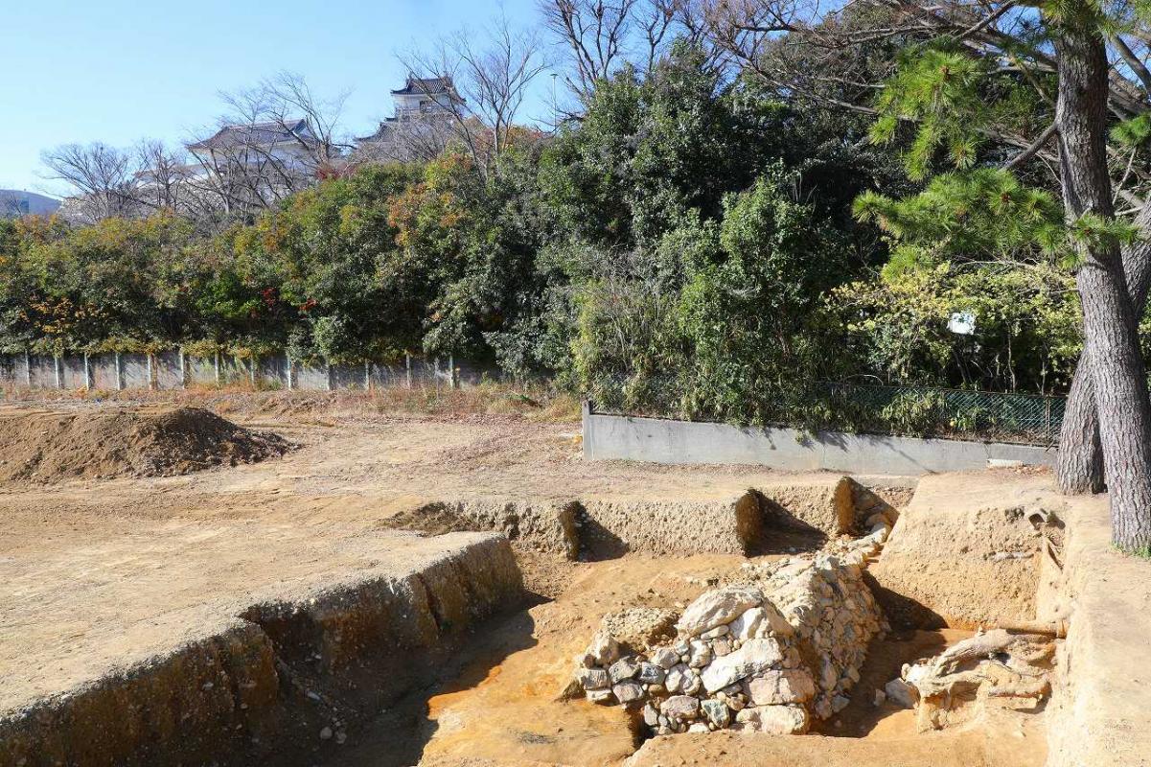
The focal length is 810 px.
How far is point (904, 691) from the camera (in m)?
6.535
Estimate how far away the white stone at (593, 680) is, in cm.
621.1
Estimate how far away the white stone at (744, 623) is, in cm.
609.0
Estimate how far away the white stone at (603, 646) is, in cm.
632.0
